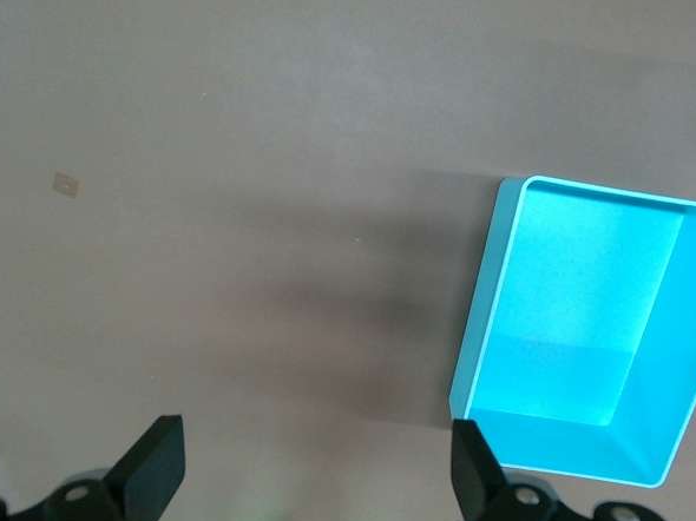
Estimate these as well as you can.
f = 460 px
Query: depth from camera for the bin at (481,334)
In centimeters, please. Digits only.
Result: 48.9
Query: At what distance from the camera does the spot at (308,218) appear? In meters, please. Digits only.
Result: 0.540
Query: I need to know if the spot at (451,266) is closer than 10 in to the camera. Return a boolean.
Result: false
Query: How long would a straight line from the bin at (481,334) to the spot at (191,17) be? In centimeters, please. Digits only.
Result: 46.1
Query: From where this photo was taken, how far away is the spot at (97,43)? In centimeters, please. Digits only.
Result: 49.7
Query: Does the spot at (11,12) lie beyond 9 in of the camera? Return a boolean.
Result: true
